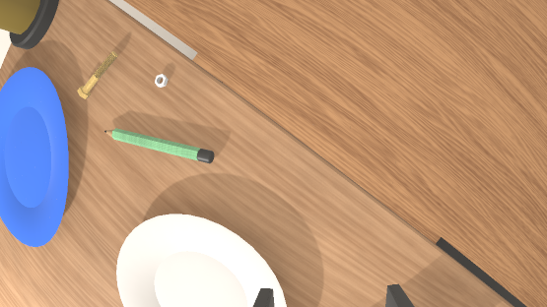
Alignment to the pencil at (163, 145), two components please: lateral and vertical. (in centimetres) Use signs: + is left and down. (12.8, -9.4)
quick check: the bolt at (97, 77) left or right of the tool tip left
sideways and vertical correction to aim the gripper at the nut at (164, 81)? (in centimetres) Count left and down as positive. (13.1, -14.7)
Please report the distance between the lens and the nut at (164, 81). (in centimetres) 21.0
